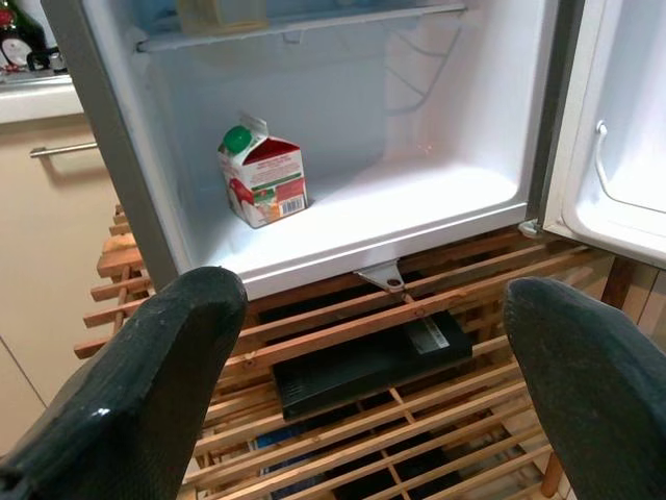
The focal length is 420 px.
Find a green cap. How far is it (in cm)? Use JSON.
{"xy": [239, 138], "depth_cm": 42.0}
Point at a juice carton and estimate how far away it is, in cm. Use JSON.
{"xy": [262, 166], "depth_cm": 41.9}
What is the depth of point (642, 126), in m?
0.328
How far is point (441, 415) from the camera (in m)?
0.487
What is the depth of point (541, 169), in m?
0.436
